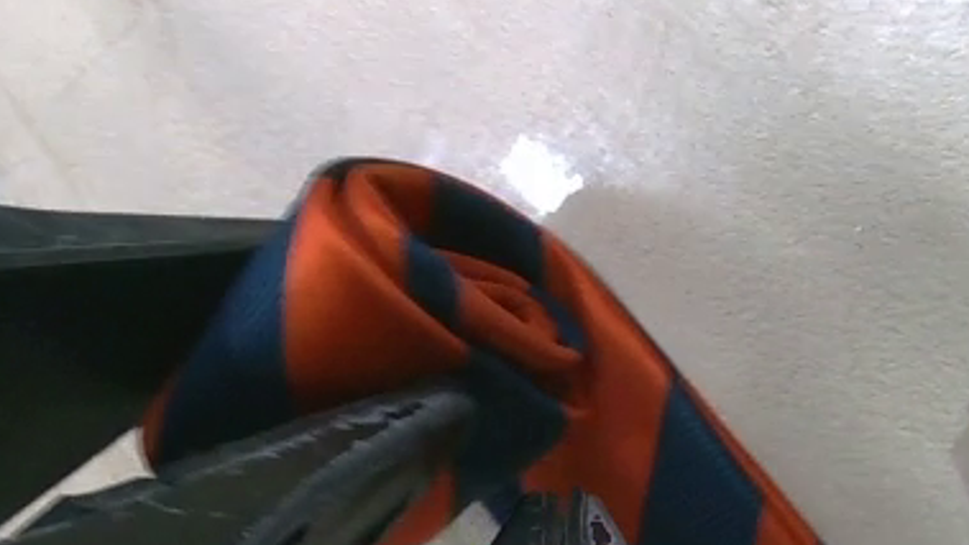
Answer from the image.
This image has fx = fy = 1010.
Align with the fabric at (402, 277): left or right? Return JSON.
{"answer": "left"}
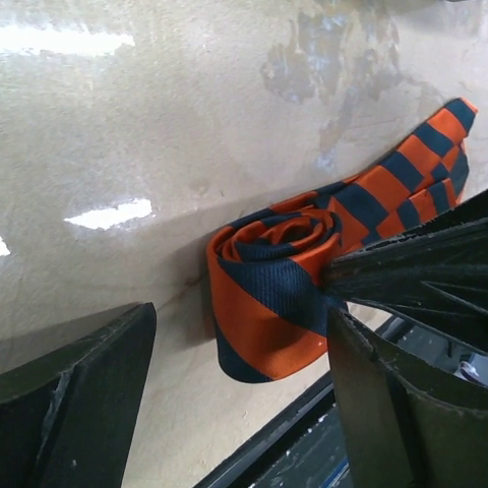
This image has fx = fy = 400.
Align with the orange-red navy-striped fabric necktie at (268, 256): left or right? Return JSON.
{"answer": "right"}
